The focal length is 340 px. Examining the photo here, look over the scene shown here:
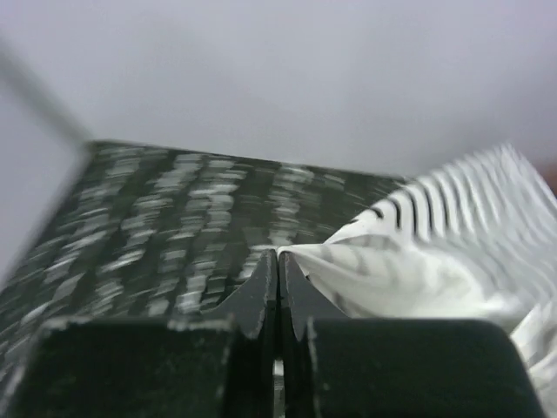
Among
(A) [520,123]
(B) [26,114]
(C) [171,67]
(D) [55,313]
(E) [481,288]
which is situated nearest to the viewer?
(E) [481,288]

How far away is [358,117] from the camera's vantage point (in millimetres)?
534

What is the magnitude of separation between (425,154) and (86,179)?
714 mm

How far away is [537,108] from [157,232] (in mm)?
642

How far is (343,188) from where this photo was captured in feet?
2.114

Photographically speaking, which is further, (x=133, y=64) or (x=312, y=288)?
(x=133, y=64)

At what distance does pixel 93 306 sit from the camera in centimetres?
61.1

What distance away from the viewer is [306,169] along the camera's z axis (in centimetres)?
68.1

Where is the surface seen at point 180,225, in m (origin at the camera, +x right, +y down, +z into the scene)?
(-0.198, 0.024, 0.666)

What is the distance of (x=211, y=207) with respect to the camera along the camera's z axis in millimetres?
674

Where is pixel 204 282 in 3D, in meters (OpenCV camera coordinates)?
(-0.135, 0.123, 0.599)

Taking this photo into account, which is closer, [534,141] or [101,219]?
[534,141]

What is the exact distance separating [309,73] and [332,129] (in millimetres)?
119

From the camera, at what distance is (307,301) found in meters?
0.088

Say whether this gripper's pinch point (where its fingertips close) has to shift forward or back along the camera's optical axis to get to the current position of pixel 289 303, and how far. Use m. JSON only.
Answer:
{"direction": "back", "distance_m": 0.062}

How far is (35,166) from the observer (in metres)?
0.726

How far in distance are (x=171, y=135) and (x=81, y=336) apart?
758 mm

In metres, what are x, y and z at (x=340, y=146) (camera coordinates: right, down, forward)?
(0.106, -0.119, 0.613)

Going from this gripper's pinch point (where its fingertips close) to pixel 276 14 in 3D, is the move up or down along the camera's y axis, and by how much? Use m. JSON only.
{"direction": "up", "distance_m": 0.264}

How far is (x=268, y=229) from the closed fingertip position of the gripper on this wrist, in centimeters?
48.0

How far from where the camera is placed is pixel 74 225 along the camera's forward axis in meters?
0.710

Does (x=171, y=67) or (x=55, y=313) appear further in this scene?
(x=55, y=313)

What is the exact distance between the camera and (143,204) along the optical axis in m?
0.708

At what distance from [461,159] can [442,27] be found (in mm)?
245

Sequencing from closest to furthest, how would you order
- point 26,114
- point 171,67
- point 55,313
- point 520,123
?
point 520,123, point 171,67, point 55,313, point 26,114

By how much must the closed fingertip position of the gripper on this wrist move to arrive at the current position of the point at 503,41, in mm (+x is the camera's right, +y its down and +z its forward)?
(245, -208, 221)

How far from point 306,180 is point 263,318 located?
59.9 centimetres
